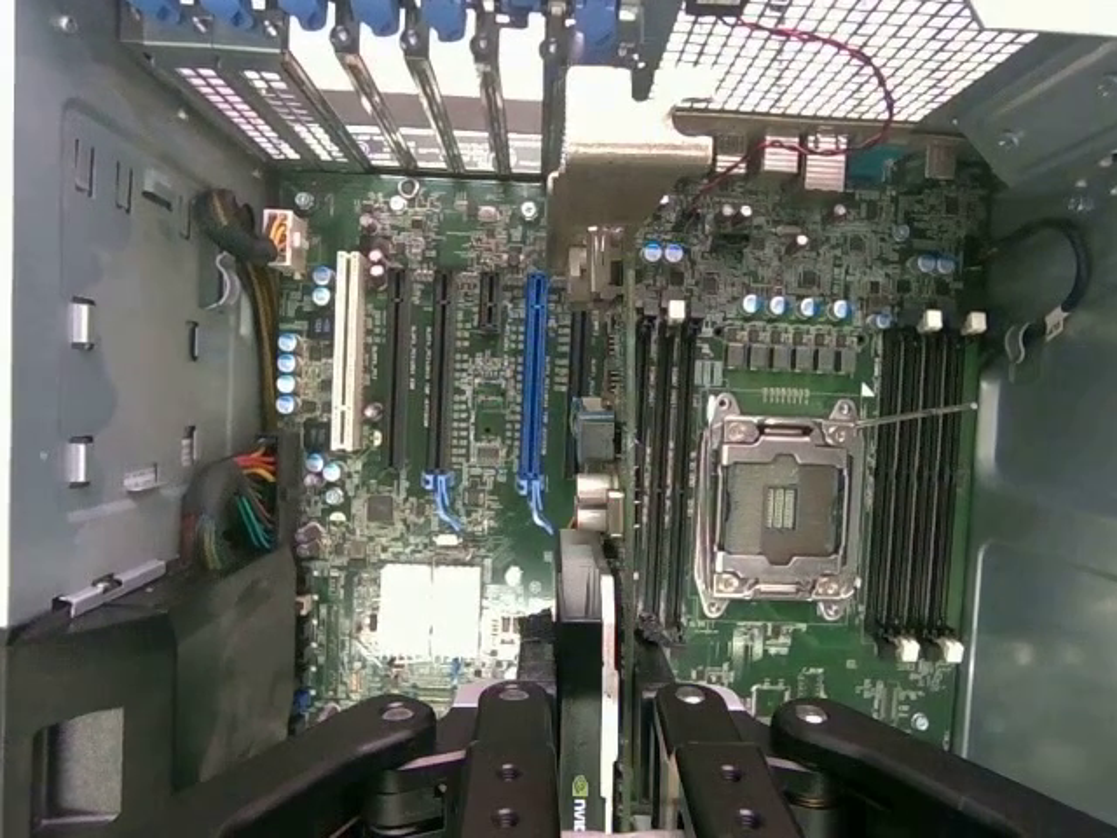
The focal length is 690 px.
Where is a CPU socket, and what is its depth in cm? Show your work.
Pixel: (777, 498)
Opposite edges: (774, 600), (781, 417)
Apparent size = √((781 − 774)² + (600 − 417)²) = 183 px
Physical size ≈ 8.4 cm
Distance from the camera = focal length × physical size / apparent size = 690 × 8.4 / 183 = 31.7 cm
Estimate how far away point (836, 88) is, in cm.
24.6
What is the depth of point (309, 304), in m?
0.303
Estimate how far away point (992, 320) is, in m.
0.308
